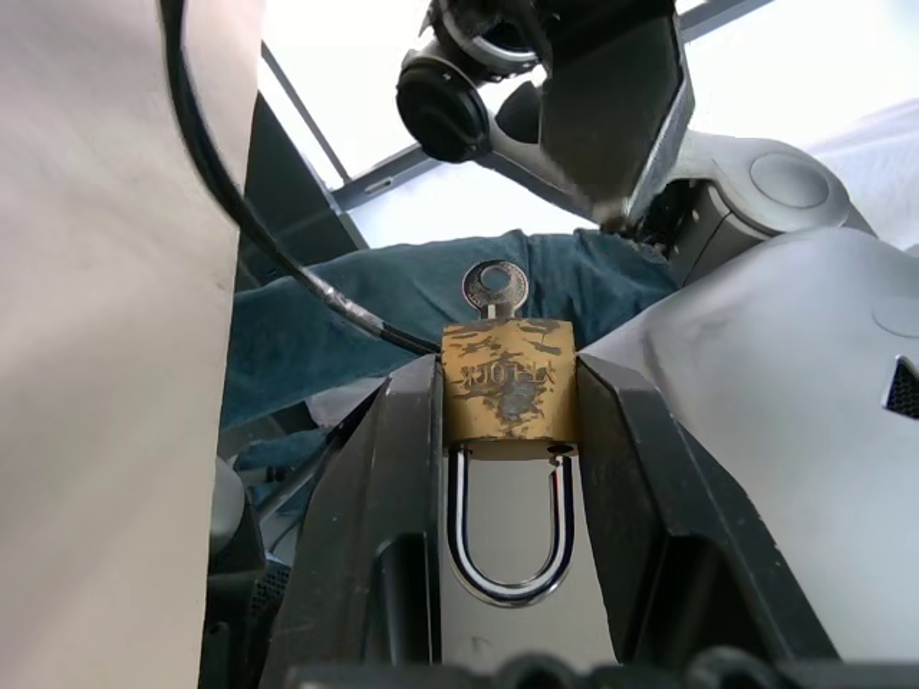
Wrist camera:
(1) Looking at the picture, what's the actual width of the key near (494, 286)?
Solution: Around 1.2 cm across.
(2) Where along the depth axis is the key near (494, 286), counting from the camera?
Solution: 10.8 cm.
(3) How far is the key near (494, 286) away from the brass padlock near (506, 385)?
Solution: Best guess: 2.2 cm.
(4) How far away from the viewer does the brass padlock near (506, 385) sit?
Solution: Roughly 9.5 cm from the viewpoint.
